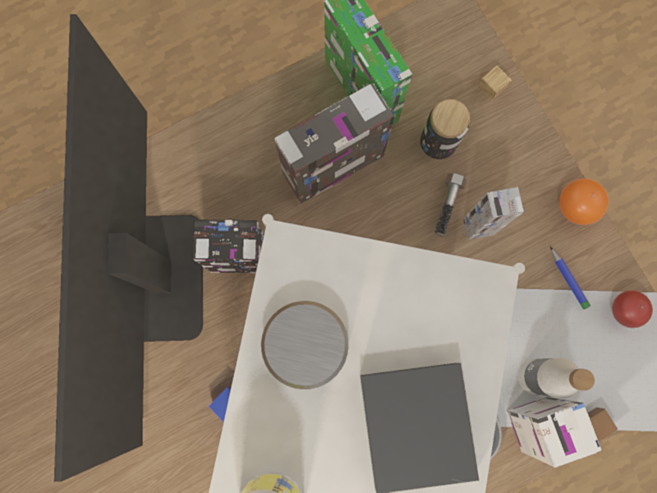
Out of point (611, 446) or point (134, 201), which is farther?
point (611, 446)

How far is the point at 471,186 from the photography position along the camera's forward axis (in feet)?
4.10

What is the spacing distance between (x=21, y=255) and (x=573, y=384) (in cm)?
93.3

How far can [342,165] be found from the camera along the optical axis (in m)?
1.15

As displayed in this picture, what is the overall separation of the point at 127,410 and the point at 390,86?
61.9 cm

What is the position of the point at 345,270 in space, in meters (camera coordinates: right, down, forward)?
(0.017, 0.025, 0.718)

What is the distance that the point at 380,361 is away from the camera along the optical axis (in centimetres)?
70.3

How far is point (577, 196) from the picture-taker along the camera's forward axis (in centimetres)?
117.6

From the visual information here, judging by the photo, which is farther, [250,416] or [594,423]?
[594,423]

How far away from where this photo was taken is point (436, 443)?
0.66 m

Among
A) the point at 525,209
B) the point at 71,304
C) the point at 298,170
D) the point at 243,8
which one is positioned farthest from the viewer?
the point at 243,8

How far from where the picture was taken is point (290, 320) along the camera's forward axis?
67.5 cm

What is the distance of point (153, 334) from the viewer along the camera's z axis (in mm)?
1198

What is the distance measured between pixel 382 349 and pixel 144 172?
2.044 feet

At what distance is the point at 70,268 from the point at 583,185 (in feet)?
2.72

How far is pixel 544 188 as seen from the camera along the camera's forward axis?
4.097 ft

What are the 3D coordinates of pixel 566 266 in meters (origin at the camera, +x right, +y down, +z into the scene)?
(0.411, 0.035, 1.209)

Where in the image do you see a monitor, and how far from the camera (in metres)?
[112, 267], 0.944 metres
